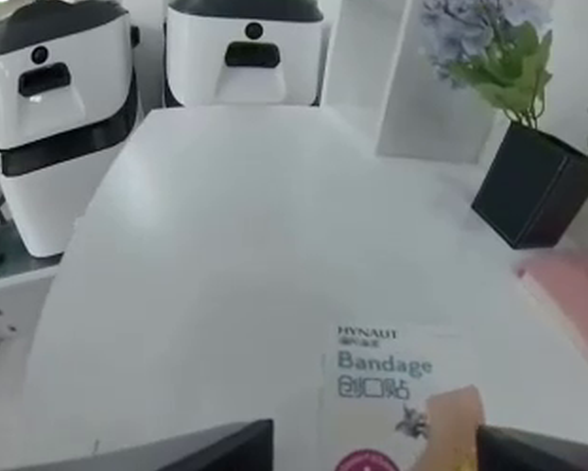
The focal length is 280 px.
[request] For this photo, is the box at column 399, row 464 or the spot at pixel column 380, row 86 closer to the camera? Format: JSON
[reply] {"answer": "box at column 399, row 464"}
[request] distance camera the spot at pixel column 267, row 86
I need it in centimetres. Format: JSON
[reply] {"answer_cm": 96.0}
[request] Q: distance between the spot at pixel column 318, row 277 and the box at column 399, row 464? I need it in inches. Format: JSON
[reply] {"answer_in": 5.6}
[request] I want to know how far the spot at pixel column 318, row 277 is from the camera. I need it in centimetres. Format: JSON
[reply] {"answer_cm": 21.5}
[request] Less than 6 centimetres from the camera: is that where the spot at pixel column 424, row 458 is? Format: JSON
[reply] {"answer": false}
